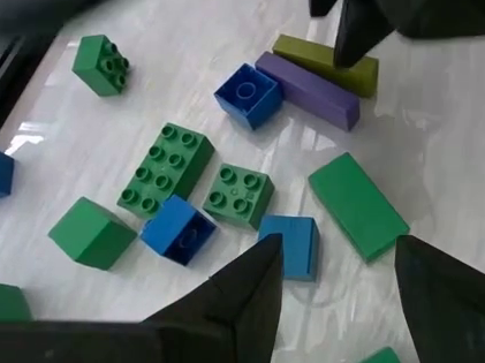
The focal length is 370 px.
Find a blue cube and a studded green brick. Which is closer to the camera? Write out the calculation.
Blue cube: pixel (180, 227), depth ≈ 20.4 cm
Studded green brick: pixel (168, 167), depth ≈ 23.4 cm
Comparison: 20.4 < 23.4
Answer: blue cube
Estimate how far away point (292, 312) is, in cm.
20.8
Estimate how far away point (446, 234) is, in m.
0.211
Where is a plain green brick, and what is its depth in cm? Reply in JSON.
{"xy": [357, 206], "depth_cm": 21.2}
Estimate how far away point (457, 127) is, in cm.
23.6
